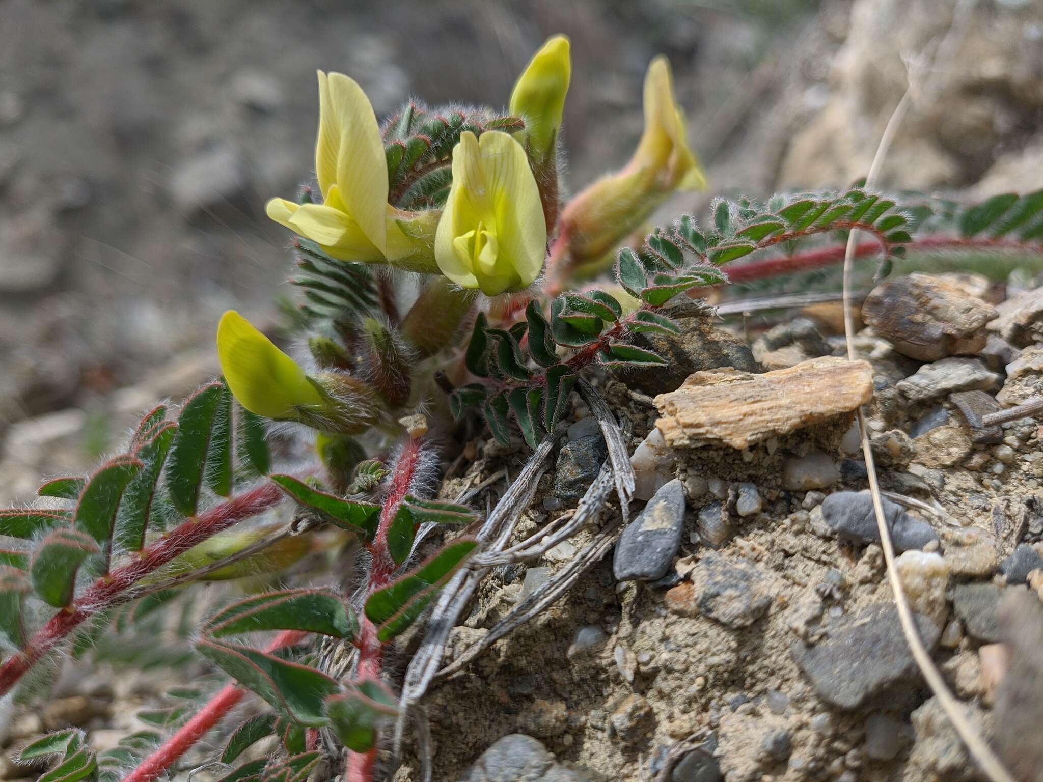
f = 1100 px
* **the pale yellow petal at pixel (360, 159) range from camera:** 14.1cm
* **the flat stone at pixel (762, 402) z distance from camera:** 13.8cm
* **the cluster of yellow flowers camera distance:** 14.3cm
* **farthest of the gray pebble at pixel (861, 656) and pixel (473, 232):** Pixel (473, 232)
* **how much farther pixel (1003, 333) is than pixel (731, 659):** 3.1cm
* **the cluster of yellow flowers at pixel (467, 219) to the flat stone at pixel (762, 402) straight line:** 4.5cm
